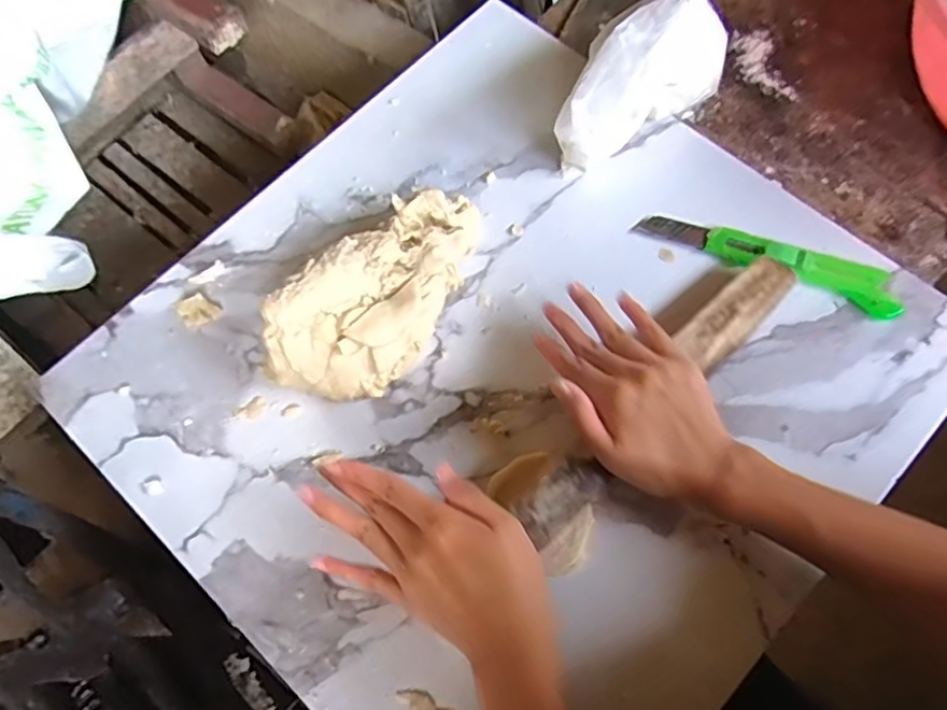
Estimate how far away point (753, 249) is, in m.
0.455
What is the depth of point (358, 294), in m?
0.403
